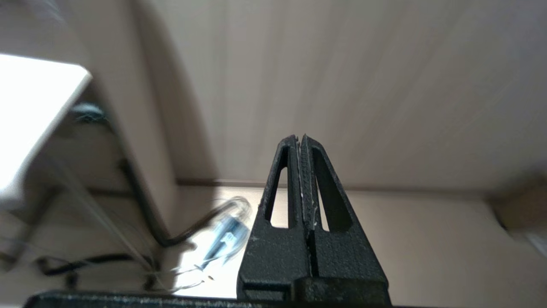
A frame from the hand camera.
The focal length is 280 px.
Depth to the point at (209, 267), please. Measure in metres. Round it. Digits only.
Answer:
0.96
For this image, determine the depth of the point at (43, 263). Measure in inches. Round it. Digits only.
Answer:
36
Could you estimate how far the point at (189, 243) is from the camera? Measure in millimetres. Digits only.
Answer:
1006
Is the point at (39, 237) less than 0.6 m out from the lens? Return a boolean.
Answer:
false
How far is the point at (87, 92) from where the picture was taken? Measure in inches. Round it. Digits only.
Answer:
17
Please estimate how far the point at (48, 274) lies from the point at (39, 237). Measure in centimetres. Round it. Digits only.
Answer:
14
